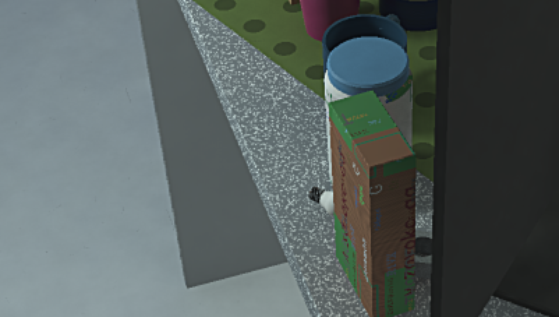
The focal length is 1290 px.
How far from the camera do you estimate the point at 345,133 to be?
3.334 feet

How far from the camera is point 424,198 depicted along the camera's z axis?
1.208 metres

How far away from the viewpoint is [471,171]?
811mm

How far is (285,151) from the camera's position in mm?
1271

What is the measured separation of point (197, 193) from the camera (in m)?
2.184

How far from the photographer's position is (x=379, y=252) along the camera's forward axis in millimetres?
1042

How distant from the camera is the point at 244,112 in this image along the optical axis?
1.319 m

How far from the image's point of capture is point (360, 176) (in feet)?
3.306

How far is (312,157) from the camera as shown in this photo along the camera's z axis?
1.262 meters
